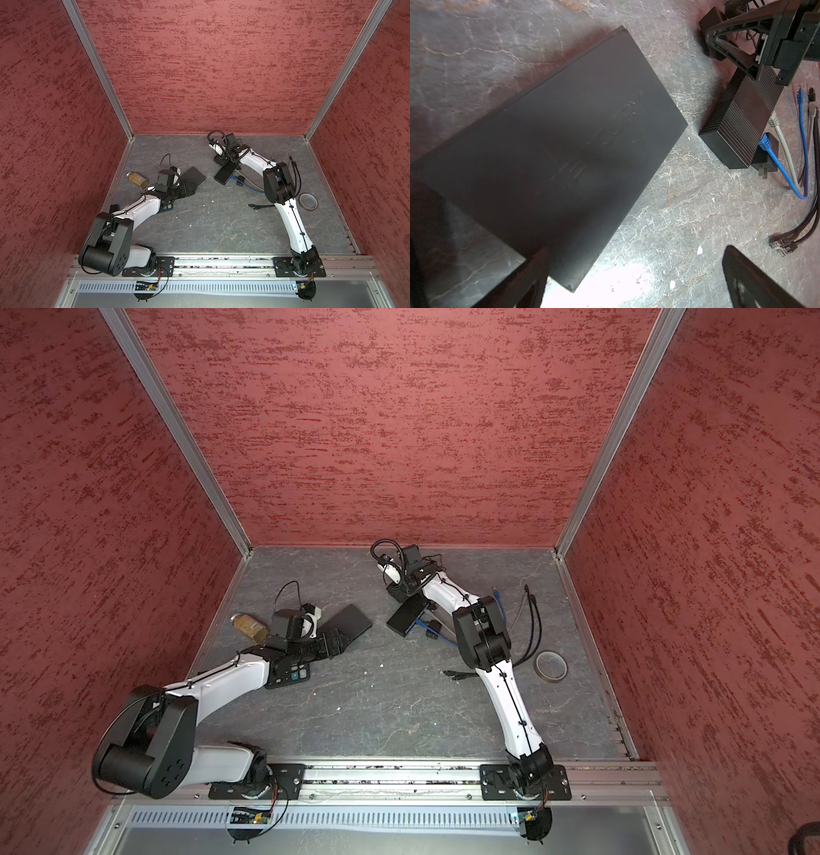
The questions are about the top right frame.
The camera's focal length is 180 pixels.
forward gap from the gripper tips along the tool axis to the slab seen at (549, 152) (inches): 1.5
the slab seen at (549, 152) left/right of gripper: left
